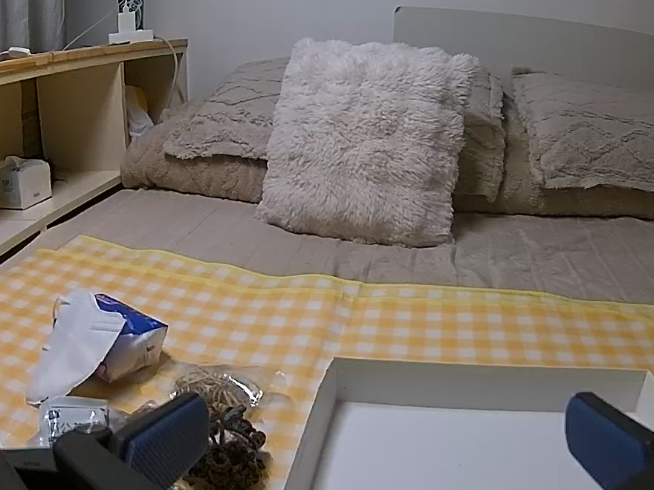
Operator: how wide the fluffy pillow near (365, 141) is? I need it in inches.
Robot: 13.1 in
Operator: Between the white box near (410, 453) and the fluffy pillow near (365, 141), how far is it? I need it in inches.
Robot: 22.6 in
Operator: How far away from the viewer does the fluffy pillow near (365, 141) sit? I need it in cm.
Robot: 89.6 cm
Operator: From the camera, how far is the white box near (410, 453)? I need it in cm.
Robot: 45.1 cm
